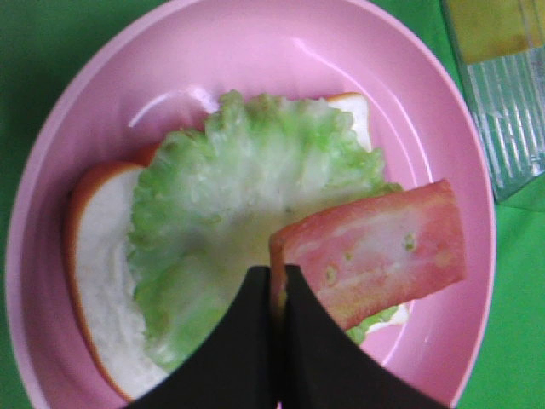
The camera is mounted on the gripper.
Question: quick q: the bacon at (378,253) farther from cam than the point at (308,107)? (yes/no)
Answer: no

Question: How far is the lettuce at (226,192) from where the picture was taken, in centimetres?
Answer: It's about 14.4cm away.

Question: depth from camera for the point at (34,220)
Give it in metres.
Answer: It's roughly 0.120m from the lens.

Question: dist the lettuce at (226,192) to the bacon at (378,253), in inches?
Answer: Roughly 2.2in.

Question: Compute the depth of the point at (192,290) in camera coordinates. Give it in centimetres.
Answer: Its depth is about 13.6cm.

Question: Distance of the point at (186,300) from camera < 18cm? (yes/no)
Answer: yes

